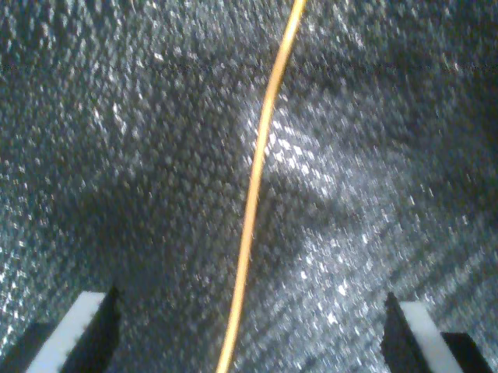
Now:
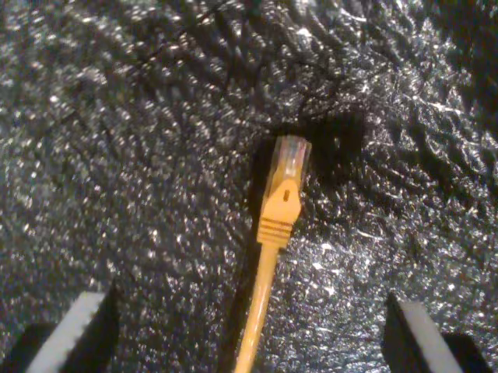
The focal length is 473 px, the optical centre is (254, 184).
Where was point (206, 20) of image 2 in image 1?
out of view
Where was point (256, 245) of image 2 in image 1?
out of view
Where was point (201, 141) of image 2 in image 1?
out of view
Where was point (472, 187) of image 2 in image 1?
out of view
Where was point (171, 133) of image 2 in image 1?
out of view
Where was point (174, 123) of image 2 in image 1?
out of view
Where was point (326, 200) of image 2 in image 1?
out of view
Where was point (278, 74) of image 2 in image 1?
out of view
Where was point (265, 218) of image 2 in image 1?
out of view
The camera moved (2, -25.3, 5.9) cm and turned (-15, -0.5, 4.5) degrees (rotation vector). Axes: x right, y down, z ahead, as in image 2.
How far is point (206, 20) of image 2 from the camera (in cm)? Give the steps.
In image 1: out of view, so can't triangulate
Depth by eye: about 14.6 cm
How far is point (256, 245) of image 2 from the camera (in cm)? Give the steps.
In image 1: out of view, so can't triangulate
Depth by eye: about 17.7 cm
